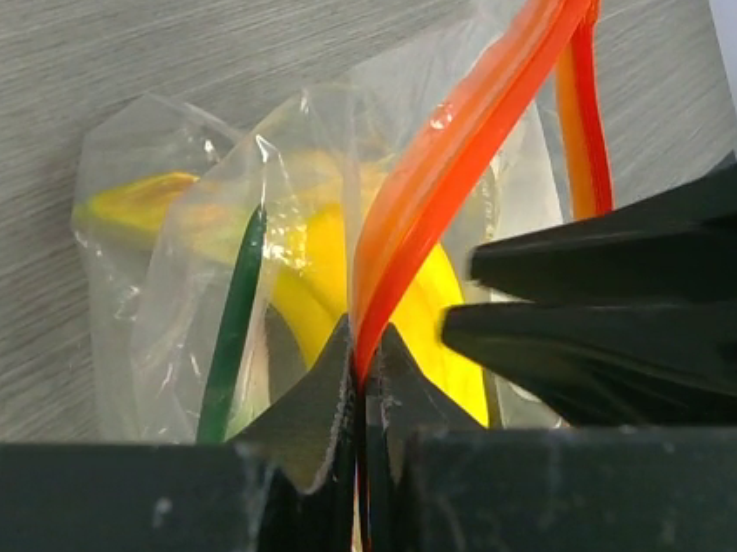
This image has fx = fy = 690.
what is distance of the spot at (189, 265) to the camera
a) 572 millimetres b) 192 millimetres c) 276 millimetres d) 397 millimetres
c

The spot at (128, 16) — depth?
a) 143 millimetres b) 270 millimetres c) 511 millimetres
b

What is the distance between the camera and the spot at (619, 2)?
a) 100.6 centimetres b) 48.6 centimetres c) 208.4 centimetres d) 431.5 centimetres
b

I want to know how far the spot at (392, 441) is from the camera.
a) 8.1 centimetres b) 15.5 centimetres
a

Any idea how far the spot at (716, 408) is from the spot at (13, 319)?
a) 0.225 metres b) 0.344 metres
a

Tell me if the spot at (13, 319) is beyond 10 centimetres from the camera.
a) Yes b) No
a

